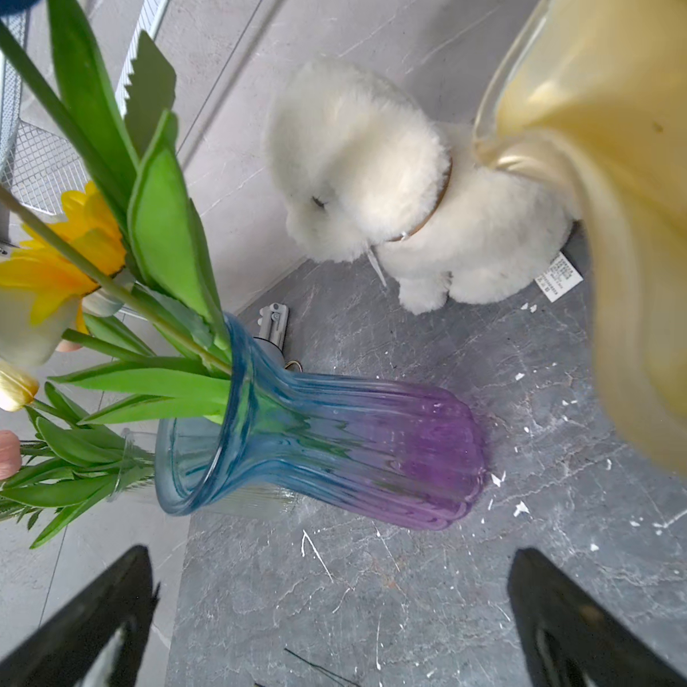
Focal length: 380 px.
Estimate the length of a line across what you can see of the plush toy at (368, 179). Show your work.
Actual size: about 21.5 cm
Endpoints: (268, 122), (536, 276)
Size in pixels = sqrt((536 - 268)^2 + (276 - 122)^2) = 309 px
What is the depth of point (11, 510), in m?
0.324
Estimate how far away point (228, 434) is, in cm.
16.7
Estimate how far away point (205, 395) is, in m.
0.201
